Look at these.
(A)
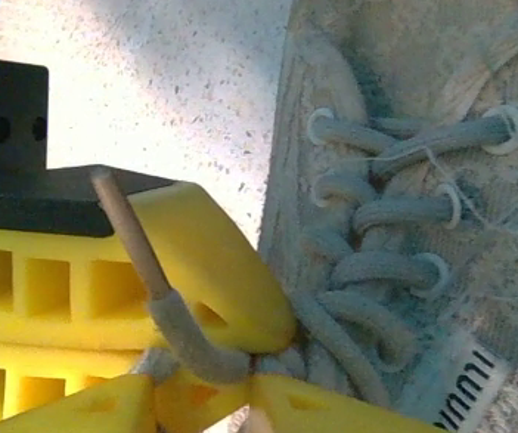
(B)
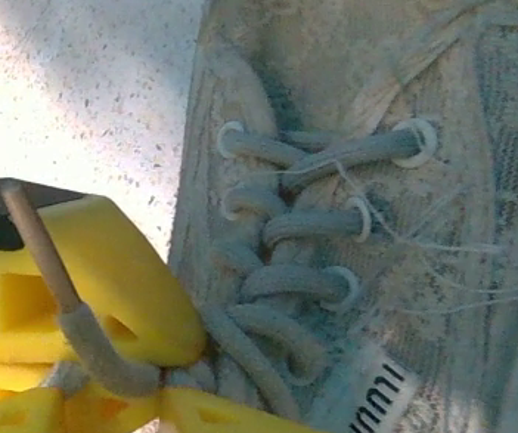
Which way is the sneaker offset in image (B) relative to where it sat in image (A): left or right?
left

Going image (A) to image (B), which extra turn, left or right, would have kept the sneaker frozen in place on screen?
left

